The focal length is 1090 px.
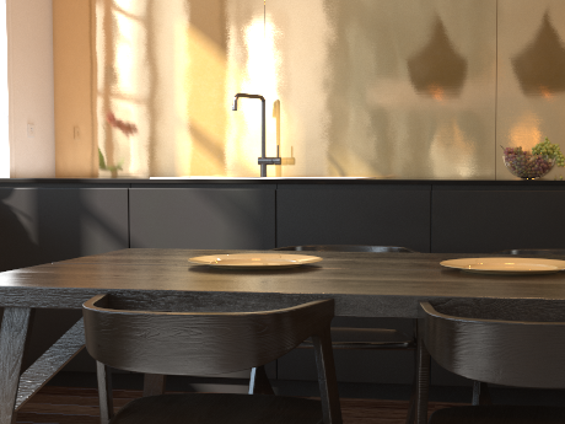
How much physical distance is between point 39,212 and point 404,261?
2.15 metres

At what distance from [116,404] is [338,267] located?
1.81 m

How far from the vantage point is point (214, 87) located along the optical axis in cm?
518

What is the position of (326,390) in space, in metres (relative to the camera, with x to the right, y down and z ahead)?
(0.09, 0.37, 2.22)

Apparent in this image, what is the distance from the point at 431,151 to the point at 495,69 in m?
0.47

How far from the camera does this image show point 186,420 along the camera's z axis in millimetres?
2322

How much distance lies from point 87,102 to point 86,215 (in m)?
0.92

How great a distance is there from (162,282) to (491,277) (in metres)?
0.77

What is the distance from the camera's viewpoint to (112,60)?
17.4ft

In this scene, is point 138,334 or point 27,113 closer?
point 138,334

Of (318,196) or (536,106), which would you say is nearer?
(318,196)

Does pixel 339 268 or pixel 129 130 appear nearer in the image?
pixel 339 268

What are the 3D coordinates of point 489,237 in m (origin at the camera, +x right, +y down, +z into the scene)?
(0.81, 0.10, 4.19)

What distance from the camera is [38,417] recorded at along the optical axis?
13.5ft

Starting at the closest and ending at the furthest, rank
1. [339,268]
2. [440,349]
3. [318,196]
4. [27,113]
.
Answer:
[440,349], [339,268], [318,196], [27,113]

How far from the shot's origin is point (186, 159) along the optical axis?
5.22 meters

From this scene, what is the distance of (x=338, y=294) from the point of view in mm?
2235

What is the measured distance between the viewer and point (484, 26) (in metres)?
4.85

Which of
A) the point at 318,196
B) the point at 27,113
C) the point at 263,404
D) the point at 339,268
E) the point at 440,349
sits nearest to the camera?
the point at 440,349

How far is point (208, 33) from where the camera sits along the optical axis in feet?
17.0

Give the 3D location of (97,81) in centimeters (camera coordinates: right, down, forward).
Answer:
(-88, -62, 532)

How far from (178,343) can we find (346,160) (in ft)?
10.1

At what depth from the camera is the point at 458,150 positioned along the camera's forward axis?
490 cm
